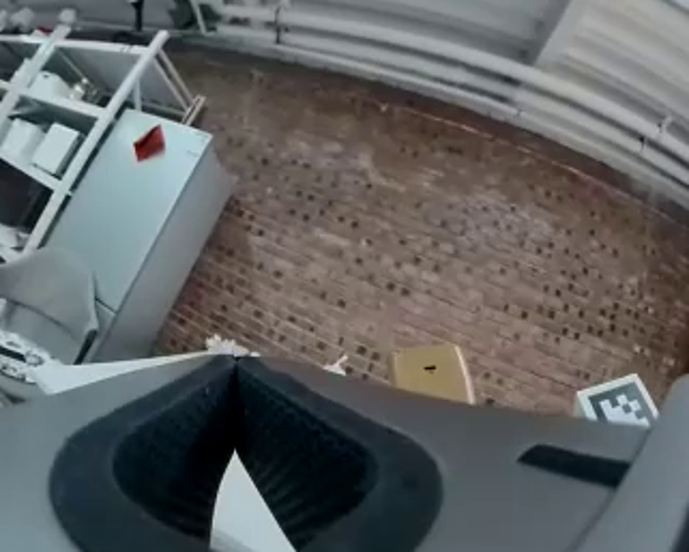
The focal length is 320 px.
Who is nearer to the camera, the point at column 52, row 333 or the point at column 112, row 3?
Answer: point at column 52, row 333
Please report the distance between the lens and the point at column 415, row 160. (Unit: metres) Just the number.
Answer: 1.93
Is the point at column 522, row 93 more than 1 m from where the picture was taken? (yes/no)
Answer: Yes
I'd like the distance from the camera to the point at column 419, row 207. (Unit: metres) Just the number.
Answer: 1.89
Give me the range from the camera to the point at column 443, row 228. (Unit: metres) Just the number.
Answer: 1.89
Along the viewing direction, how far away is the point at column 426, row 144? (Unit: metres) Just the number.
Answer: 1.95
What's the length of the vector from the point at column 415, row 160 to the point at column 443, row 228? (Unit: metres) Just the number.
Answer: 0.44
